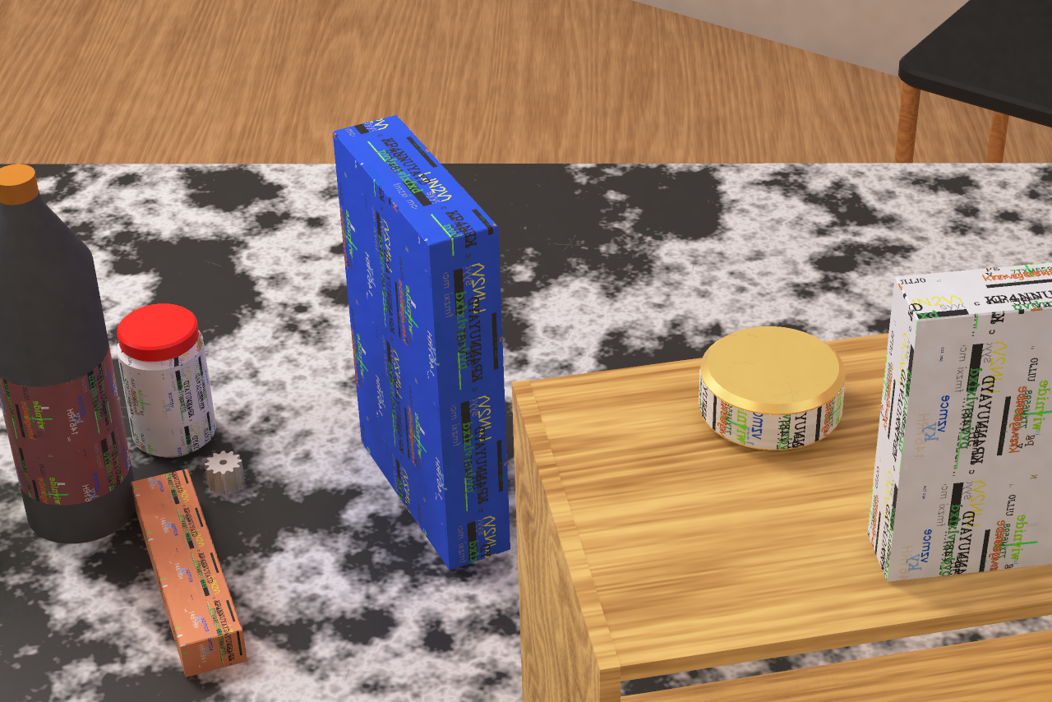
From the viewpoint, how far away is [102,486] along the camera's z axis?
150.7 cm

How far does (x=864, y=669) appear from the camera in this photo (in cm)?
138.2

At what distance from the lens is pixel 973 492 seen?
1.005 metres

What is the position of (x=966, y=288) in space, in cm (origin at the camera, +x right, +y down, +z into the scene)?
(21.7, -3.1, 95.5)

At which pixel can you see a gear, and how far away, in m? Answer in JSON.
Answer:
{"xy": [224, 473], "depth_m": 1.559}

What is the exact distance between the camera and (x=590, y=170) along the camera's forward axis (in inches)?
77.66

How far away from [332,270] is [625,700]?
62.4 centimetres

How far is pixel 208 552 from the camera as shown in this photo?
1466mm

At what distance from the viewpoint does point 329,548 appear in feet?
4.973

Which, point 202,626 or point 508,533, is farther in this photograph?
point 508,533

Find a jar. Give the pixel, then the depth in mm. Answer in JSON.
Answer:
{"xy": [165, 380], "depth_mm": 1558}

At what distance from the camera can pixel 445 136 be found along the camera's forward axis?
3684 mm

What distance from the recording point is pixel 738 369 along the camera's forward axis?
1134mm

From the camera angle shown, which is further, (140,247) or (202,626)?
(140,247)

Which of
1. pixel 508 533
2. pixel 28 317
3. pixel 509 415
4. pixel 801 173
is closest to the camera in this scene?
pixel 28 317

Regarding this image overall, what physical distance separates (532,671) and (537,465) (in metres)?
0.209

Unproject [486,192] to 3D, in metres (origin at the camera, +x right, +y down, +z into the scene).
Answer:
(-0.039, -0.159, 1.942)

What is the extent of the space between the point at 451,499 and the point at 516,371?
10.50 inches

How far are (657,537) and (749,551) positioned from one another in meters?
0.051
